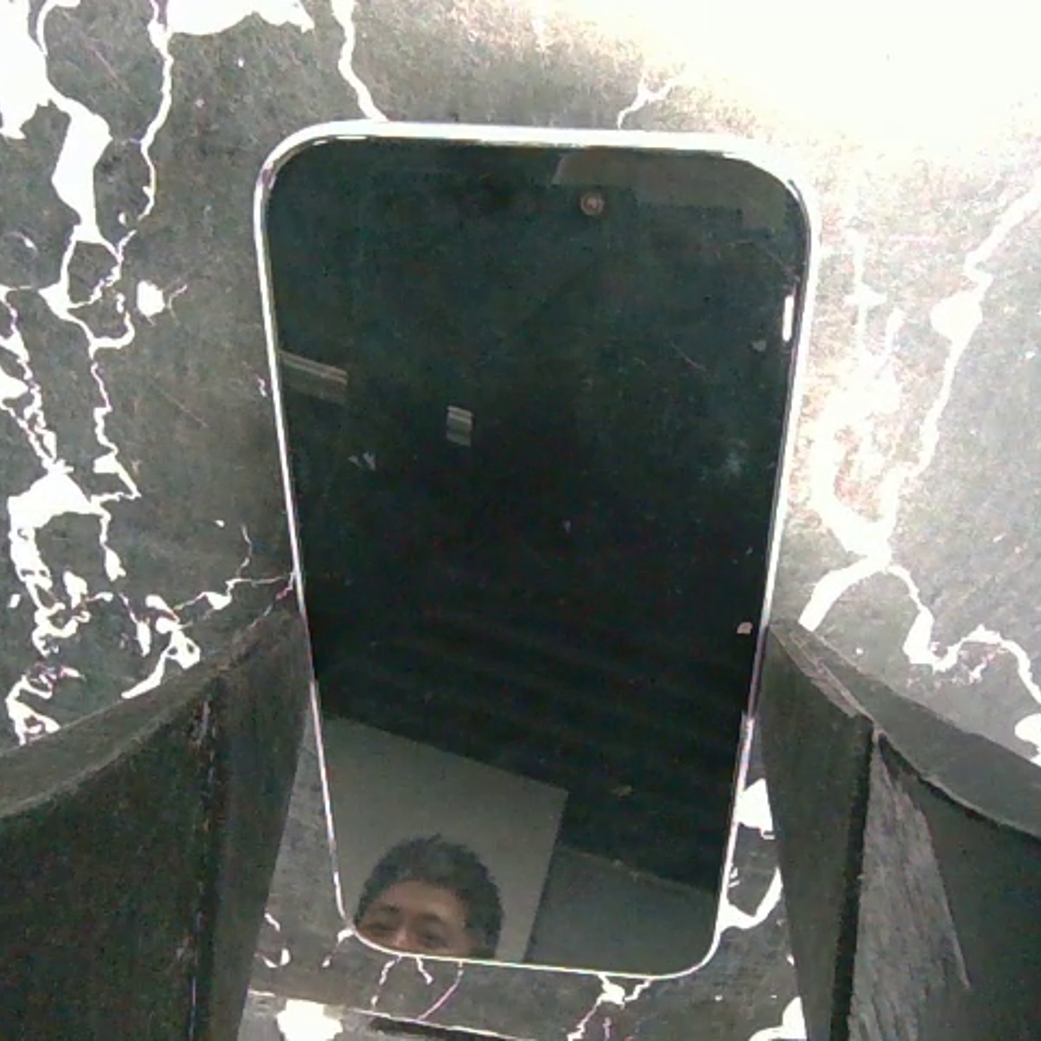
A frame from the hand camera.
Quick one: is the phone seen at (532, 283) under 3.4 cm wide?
No
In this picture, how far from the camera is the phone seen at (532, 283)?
Close to 12.1 cm.
